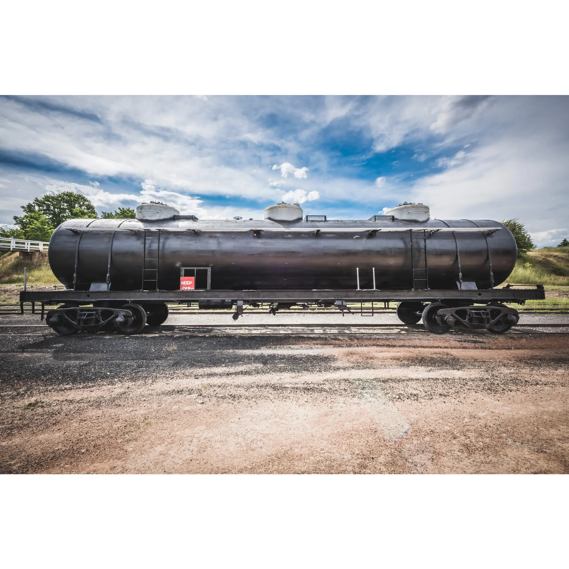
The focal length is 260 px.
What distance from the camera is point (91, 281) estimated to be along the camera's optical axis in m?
8.37

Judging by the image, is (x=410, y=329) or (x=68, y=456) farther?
(x=410, y=329)

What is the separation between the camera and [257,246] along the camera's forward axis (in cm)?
838

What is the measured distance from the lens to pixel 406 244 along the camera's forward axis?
27.6 feet

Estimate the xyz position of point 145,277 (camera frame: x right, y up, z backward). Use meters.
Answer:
(-4.47, 0.21, -8.28)

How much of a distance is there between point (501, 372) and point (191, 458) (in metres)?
5.87

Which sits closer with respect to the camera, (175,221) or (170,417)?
(170,417)

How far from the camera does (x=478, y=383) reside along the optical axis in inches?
184

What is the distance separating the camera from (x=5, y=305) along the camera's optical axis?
14898 mm

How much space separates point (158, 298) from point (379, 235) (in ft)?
24.1

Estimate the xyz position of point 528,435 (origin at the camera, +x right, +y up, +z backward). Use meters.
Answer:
(2.99, -1.86, -3.16)

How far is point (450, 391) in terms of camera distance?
4.33m

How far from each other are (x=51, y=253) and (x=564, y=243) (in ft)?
142

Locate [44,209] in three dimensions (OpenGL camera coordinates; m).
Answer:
(-54.46, 16.92, -58.31)

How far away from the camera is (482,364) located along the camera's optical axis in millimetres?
5605

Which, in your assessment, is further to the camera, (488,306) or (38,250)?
(38,250)

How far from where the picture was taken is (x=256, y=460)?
107 inches

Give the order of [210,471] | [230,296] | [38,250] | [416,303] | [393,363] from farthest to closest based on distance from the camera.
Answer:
[38,250]
[416,303]
[230,296]
[393,363]
[210,471]

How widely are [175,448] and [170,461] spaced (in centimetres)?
18

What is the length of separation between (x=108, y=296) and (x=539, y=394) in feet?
34.3

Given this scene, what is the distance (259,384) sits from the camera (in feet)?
15.2

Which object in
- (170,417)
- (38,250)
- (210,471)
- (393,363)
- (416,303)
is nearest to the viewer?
(210,471)

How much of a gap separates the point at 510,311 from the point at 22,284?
31064 millimetres
